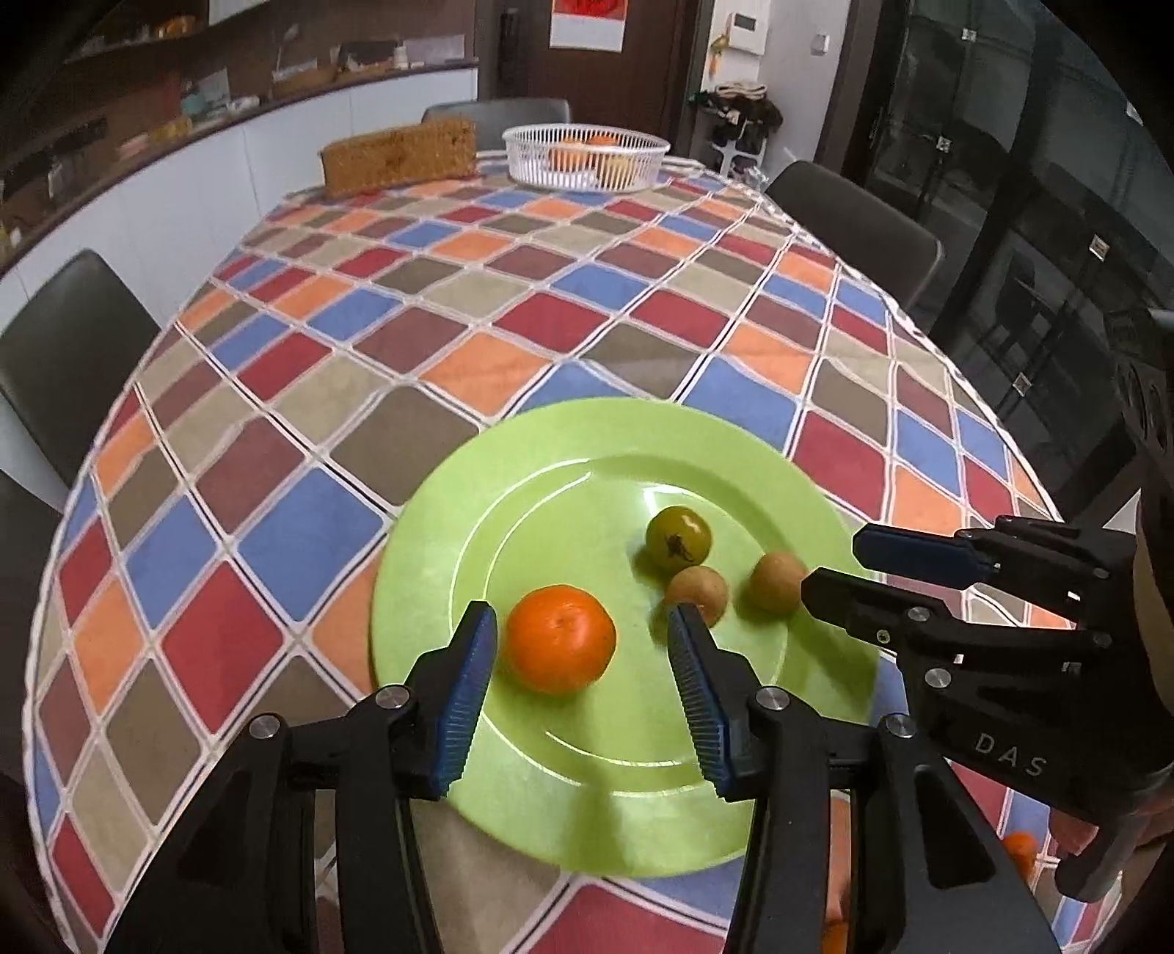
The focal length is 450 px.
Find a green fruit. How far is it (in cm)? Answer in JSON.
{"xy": [679, 541], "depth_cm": 18.1}
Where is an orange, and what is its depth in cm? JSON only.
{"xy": [560, 634], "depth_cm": 14.6}
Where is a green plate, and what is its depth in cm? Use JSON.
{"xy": [593, 783], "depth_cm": 13.9}
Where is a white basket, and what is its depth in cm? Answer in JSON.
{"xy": [552, 153], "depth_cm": 49.8}
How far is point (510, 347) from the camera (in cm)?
29.3
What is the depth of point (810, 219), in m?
0.547
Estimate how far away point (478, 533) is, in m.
0.194
